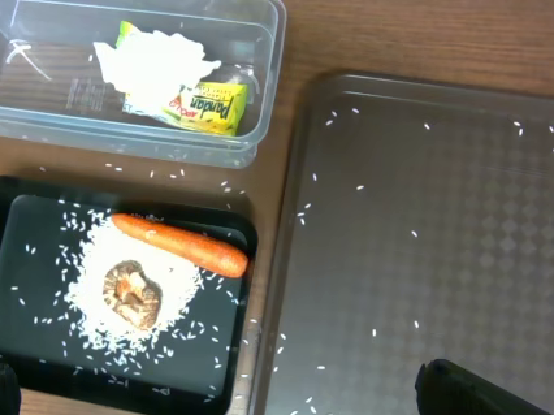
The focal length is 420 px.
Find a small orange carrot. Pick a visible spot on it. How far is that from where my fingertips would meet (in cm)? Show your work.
Where the fingertips would meet: pixel (215, 384), depth ~ 9.5 cm
Small orange carrot: pixel (206, 251), depth ~ 38.7 cm
Forward = object depth - fingertip depth = 38.7 - 9.5 = 29.2 cm
Right of the fingertips ~ -1.1 cm
Down from the fingertips ~ -1.8 cm
Distance = sqrt(forward**2 + right**2 + down**2) = sqrt(29.2**2 + (-1.1)**2 + (-1.8)**2) = 29.3 cm
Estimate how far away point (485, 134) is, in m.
0.405
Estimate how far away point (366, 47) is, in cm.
43.3
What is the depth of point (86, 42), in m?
0.448
